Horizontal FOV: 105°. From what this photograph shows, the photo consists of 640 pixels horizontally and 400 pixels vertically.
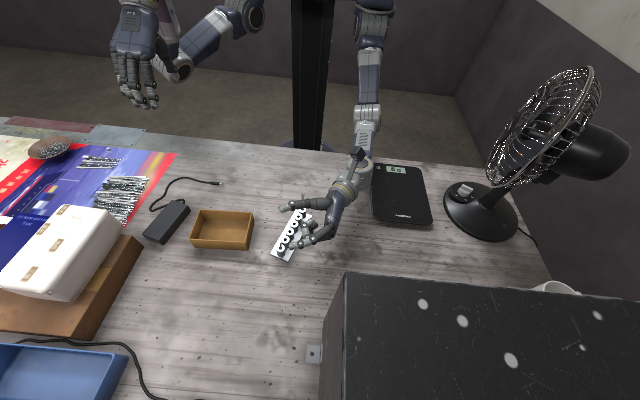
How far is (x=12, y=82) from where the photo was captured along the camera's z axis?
7.066ft

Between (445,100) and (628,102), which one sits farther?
(445,100)

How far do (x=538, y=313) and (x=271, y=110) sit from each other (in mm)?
2235

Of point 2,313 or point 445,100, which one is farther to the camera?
point 445,100

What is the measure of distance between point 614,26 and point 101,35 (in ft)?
12.256

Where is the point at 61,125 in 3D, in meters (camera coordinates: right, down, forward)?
(-0.852, -0.246, 0.814)

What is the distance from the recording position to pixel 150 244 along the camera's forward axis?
0.596 metres

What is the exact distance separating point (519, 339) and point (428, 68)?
8.737ft

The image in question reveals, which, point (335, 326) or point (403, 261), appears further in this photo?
point (403, 261)

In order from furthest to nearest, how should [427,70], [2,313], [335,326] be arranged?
[427,70] → [2,313] → [335,326]

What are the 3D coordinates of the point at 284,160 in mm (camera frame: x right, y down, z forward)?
(-115, -127, 797)

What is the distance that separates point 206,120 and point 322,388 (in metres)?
2.133

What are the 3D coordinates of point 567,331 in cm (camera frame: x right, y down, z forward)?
(26.2, 13.9, 26.2)

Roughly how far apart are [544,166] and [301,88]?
38.32 inches

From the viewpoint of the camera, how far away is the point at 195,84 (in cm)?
234.7

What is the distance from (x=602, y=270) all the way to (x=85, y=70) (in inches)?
158.14

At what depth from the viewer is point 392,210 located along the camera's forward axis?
2.259ft

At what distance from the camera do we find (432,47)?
2215 mm

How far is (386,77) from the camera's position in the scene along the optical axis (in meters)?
2.458

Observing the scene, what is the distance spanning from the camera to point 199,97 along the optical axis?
2229mm

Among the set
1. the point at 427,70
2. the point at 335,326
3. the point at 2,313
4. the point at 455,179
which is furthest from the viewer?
the point at 427,70

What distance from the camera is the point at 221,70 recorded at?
2.529m

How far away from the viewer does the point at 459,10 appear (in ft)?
6.525
